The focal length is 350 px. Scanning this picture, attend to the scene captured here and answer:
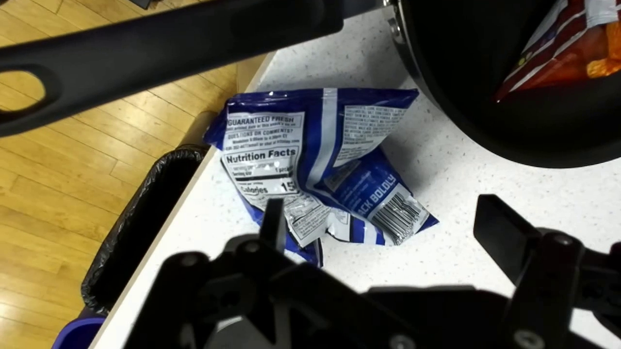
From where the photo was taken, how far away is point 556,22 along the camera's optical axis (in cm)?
22.3

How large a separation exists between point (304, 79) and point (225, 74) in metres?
0.88

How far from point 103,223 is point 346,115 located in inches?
47.28

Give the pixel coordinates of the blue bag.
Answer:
(316, 164)

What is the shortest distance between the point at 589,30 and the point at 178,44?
226 mm

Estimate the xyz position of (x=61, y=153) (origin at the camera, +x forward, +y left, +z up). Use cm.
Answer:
(104.0, 74.1, 4.9)

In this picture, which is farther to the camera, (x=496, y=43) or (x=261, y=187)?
(x=496, y=43)

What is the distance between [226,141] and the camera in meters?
0.20

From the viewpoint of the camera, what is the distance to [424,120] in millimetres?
266

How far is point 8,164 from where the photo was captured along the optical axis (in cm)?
102.2

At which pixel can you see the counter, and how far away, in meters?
[436,264], 0.325 meters

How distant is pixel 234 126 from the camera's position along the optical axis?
20.3 cm

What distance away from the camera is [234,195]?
10.12 inches

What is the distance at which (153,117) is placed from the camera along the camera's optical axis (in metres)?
1.05

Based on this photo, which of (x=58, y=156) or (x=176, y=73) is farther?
(x=58, y=156)

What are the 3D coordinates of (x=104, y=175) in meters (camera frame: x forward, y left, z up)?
(1.089, 0.643, -0.016)

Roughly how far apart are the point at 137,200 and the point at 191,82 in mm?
531

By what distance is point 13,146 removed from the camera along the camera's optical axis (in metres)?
1.01

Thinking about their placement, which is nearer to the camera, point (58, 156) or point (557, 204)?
point (557, 204)
